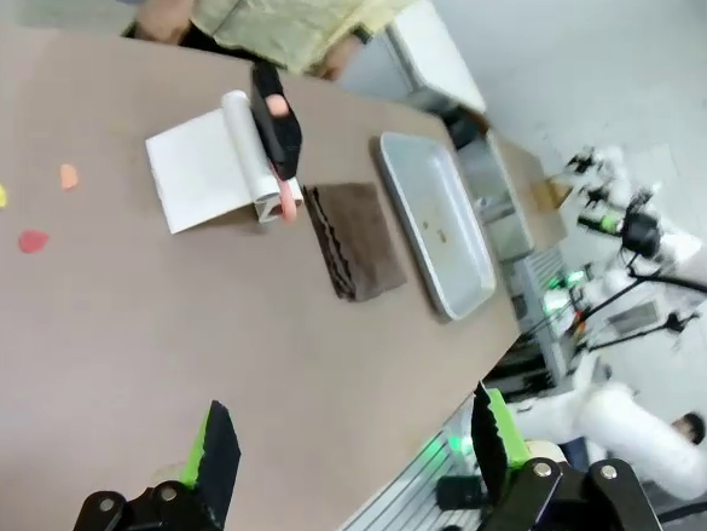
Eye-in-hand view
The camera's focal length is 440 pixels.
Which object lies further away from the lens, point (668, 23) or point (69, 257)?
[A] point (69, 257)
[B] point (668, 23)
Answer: [B]
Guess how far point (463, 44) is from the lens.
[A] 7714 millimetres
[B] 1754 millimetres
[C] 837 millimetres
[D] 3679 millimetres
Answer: [D]
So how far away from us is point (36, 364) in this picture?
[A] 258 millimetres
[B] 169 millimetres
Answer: [A]
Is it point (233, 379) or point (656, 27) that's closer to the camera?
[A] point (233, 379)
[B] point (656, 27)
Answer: [A]
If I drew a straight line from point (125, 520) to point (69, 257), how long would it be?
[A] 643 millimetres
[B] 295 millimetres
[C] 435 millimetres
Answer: [B]
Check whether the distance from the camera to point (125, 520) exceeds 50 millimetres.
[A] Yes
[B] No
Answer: [A]
